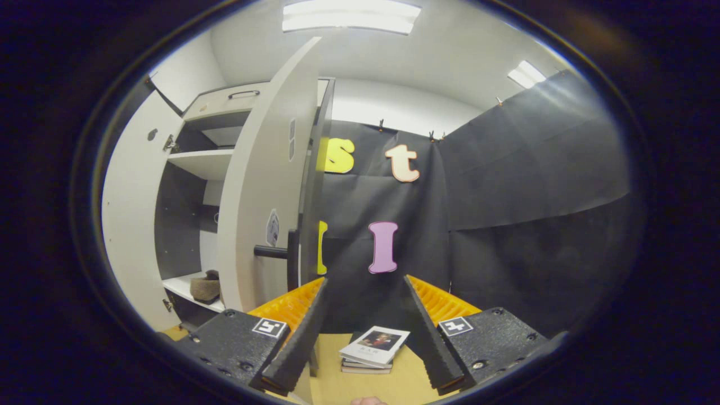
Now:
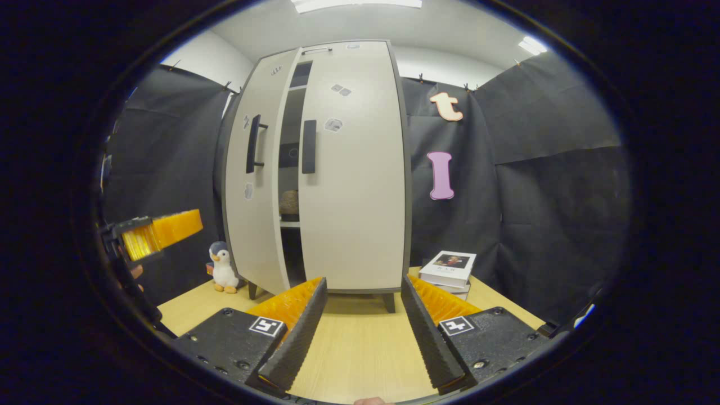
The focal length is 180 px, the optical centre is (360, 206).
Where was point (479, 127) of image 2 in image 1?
[437, 188]
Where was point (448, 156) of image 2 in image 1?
[393, 226]
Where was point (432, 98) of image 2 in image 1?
[388, 152]
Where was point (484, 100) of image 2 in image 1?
[448, 154]
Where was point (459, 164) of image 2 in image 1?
[407, 233]
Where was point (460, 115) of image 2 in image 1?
[416, 174]
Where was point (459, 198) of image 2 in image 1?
[402, 270]
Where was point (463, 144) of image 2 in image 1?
[415, 209]
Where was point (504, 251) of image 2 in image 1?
hidden
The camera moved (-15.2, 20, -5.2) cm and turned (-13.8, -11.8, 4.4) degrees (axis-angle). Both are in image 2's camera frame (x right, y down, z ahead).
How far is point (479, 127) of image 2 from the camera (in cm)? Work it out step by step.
In image 1: (437, 188)
Lens distortion: too large to triangulate
Depth ≈ 89.4 cm
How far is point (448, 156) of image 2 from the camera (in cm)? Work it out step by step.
In image 1: (393, 226)
Lens distortion: too large to triangulate
Depth ≈ 91.9 cm
